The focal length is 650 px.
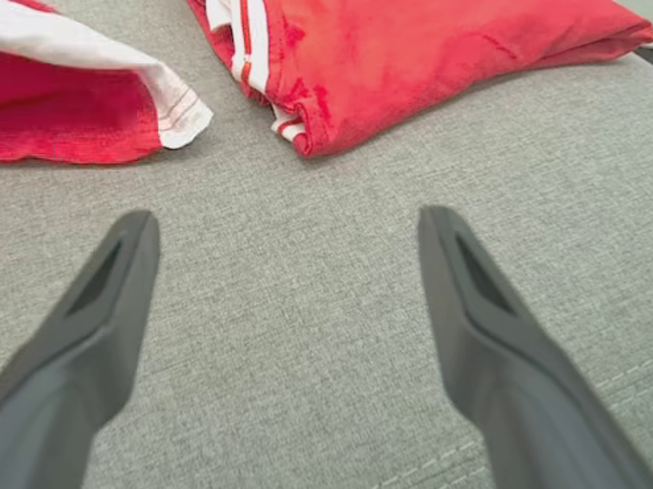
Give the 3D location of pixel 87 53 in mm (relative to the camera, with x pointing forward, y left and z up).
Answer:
(230, 89, 72)

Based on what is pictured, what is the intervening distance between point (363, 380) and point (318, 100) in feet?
0.38

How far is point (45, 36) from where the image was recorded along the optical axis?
0.722 feet

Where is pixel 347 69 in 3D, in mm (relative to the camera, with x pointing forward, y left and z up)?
(280, -9, 77)

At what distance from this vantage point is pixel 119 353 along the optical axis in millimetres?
87

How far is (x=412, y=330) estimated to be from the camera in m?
0.23

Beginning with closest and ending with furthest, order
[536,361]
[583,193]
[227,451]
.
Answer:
1. [536,361]
2. [227,451]
3. [583,193]

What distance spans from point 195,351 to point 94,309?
5.15 inches

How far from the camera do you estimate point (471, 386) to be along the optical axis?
0.09 meters

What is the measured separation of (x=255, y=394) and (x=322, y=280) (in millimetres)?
48

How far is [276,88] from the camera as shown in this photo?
0.863ft

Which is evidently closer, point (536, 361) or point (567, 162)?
point (536, 361)

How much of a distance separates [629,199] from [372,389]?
5.52 inches

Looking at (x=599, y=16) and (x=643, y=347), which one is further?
(x=599, y=16)

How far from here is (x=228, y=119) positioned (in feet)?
0.93

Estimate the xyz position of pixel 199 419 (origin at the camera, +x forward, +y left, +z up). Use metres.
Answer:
(0.201, 0.039, -0.053)

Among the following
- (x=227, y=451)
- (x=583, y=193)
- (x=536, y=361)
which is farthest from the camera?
(x=583, y=193)

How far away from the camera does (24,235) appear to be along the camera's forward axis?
232mm

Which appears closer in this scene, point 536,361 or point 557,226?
point 536,361

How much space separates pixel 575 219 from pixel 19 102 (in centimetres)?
23.2

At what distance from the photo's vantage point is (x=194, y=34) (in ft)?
1.09

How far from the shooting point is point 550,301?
0.24m
